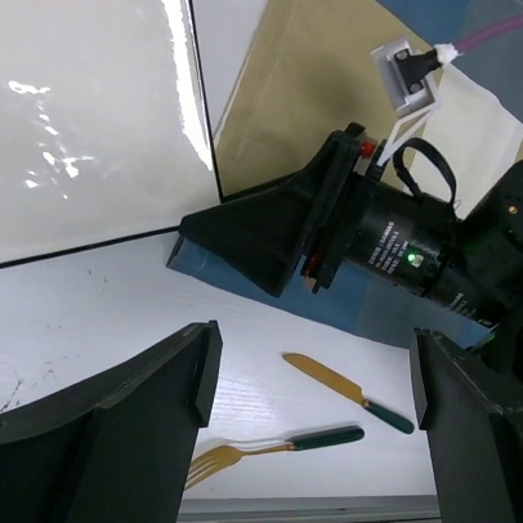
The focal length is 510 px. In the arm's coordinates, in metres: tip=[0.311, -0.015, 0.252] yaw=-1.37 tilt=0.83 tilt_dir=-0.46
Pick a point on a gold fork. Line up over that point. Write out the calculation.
Gold fork: pixel (222, 456)
Going straight down, the gripper lands at: (127, 226)
Error right in the image ≈ 0.059 m
Error up in the image ≈ -0.203 m
Image right, in the arm's axes = (cos(yaw), sin(yaw)) = (cos(-1.37), sin(-1.37)) = (0.199, -0.980)
Image up, in the arm's axes = (-sin(yaw), cos(yaw)) = (0.980, 0.199)
Move = error right * image right + error up * image up = 0.059 * (0.199, -0.980) + (-0.203) * (0.980, 0.199) = (-0.187, -0.098) m
New position = tip + move = (0.311, -0.015) + (-0.187, -0.098) = (0.124, -0.113) m
Distance to move = sqrt((-0.187)^2 + (-0.098)^2) = 0.211 m
Lined up before the move (within 0.02 m)? 0.211 >= 0.02, so no
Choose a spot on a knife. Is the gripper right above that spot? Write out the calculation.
Knife: pixel (313, 369)
Going straight down, the gripper lands at: (127, 226)
Error right in the image ≈ 0.150 m
Error up in the image ≈ -0.144 m
Image right, in the arm's axes = (cos(yaw), sin(yaw)) = (cos(-1.37), sin(-1.37)) = (0.199, -0.980)
Image up, in the arm's axes = (-sin(yaw), cos(yaw)) = (0.980, 0.199)
Move = error right * image right + error up * image up = 0.150 * (0.199, -0.980) + (-0.144) * (0.980, 0.199) = (-0.111, -0.176) m
New position = tip + move = (0.311, -0.015) + (-0.111, -0.176) = (0.200, -0.191) m
Distance to move = sqrt((-0.111)^2 + (-0.176)^2) = 0.208 m
Lined up (within 0.02 m)? 0.208 >= 0.02, so no
